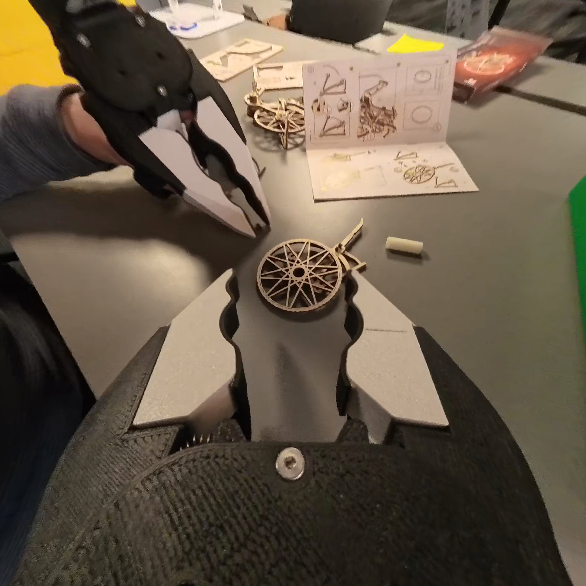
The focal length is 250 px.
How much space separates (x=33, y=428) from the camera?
190 millimetres

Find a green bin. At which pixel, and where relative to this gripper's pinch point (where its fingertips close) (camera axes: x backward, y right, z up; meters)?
(577, 237), offset (-0.050, 0.236, 0.032)

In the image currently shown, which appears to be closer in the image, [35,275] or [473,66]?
[35,275]

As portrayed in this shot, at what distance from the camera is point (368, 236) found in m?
0.22

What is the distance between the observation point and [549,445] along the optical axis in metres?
0.14

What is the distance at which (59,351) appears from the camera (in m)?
0.23

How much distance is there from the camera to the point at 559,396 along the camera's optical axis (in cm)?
14.8

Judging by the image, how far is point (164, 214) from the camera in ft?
0.78

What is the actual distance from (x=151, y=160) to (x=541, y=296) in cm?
29.6

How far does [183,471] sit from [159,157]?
0.622 ft

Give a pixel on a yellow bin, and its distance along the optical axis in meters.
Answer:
[25,47], 0.327 meters

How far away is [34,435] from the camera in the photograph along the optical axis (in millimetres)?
191

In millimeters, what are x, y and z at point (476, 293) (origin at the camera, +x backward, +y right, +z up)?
(-185, 138, 0)

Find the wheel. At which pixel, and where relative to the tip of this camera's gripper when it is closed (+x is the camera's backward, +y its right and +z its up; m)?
(299, 273), offset (-0.046, 0.006, 0.002)

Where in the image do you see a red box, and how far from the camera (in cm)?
(494, 63), 35.2 cm

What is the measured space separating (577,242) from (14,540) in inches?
18.85

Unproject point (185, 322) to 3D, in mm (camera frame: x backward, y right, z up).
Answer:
(-94, -41, -11)

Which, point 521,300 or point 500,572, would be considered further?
point 521,300

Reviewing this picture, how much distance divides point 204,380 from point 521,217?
294 millimetres

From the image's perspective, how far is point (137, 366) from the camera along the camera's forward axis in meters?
0.08
